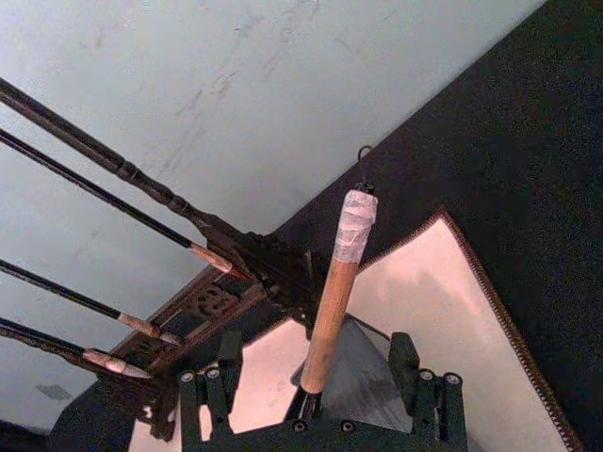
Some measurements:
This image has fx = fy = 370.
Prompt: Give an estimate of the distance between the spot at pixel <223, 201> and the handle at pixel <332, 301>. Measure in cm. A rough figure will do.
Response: 32

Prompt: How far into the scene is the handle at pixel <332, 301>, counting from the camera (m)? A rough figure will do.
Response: 0.18

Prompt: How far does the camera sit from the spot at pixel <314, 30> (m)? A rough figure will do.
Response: 0.35

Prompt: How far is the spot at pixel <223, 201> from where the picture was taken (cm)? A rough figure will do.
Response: 47

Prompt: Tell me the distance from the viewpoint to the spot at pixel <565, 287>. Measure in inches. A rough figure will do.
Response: 8

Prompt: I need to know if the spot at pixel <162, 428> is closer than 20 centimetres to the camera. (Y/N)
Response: N

